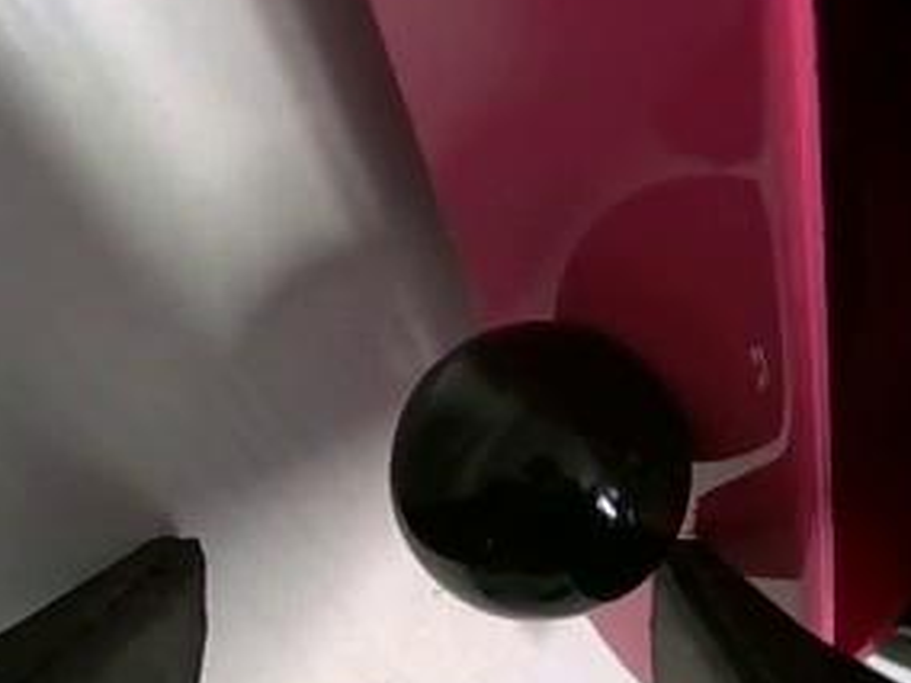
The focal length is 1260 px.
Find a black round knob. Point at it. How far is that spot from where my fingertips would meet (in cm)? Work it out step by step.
Where the fingertips would meet: pixel (418, 564), depth ≈ 14.9 cm
Black round knob: pixel (540, 466), depth ≈ 12.0 cm
Ahead = object depth - fingertip depth = 12.0 - 14.9 = -2.9 cm
Right of the fingertips ≈ 1.3 cm
Down from the fingertips ≈ -1.3 cm
Straight-line distance = √(ahead² + right² + down²) = √((-2.9)² + 1.3² + (-1.3)²) = 3.4 cm
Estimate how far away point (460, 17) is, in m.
0.109
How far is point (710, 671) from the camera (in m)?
0.110
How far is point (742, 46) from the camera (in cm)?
9.4
